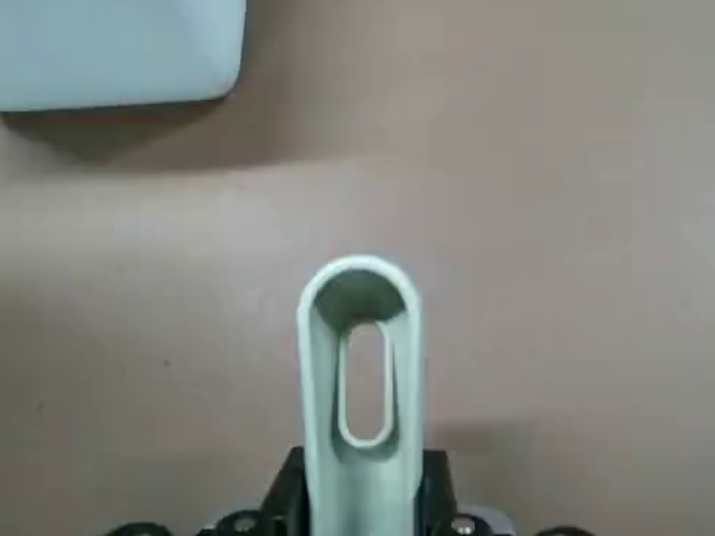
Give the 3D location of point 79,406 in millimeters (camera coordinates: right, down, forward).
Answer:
(-121, 61, 254)

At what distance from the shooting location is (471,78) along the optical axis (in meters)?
0.281

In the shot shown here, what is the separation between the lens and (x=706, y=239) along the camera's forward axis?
0.786 ft

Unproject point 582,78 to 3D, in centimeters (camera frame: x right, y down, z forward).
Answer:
(11.0, -9.3, 27.3)

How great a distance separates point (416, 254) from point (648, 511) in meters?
0.141

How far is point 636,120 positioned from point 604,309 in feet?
0.313

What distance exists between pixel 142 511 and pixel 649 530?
0.667 ft

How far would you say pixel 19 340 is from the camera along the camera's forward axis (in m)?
0.269

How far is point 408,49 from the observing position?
29.2 cm

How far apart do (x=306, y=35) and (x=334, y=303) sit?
0.199 metres

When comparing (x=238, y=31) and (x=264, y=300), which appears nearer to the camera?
(x=264, y=300)

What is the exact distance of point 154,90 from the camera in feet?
0.918

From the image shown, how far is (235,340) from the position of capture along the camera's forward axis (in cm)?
25.4

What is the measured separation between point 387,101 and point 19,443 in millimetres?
227

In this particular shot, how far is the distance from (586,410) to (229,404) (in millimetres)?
150

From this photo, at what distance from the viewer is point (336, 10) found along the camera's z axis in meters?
0.305

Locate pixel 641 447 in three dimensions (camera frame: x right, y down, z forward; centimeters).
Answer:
(11.4, 7.2, 21.6)

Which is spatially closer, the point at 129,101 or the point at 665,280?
the point at 665,280

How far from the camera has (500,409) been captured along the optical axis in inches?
9.00

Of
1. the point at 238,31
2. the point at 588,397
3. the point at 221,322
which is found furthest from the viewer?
the point at 238,31

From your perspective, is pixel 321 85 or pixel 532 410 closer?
pixel 532 410

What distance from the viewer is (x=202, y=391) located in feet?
0.815

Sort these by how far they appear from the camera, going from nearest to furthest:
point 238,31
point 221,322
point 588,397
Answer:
point 588,397, point 221,322, point 238,31
